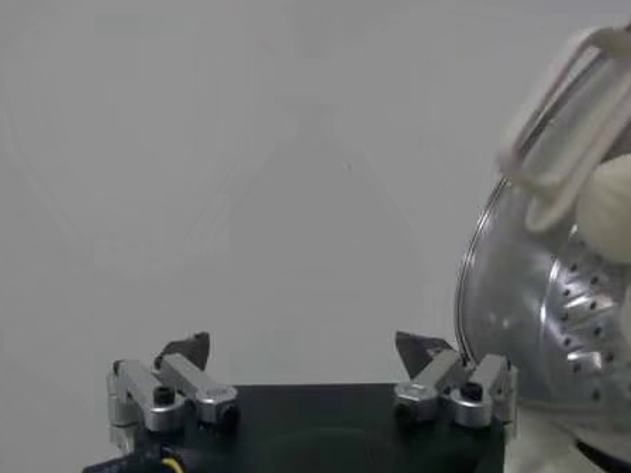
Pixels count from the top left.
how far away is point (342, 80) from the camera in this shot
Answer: Roughly 23.3 inches from the viewpoint.
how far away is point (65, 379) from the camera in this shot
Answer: Roughly 25.4 inches from the viewpoint.
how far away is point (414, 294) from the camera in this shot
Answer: Roughly 24.8 inches from the viewpoint.
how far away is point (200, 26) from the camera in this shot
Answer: Roughly 22.8 inches from the viewpoint.
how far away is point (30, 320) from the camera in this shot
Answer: Roughly 24.9 inches from the viewpoint.
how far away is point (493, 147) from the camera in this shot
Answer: Roughly 23.7 inches from the viewpoint.
